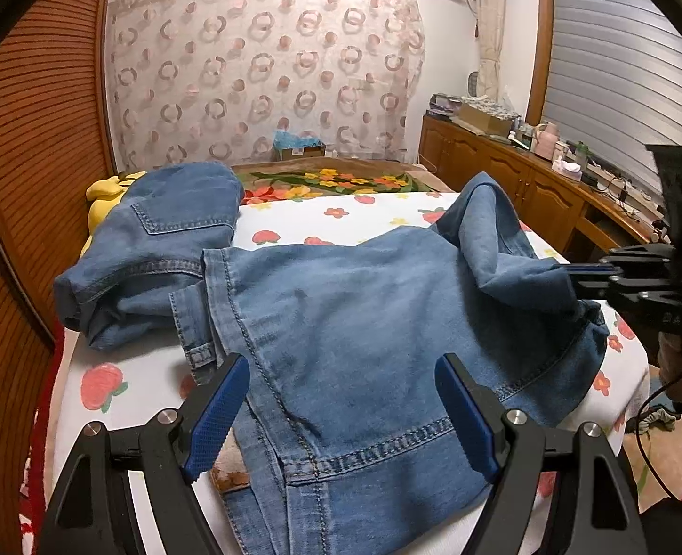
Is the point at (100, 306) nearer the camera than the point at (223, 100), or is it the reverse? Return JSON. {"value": "point at (100, 306)"}
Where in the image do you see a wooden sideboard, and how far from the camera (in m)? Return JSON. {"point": [514, 175], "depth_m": 1.326}
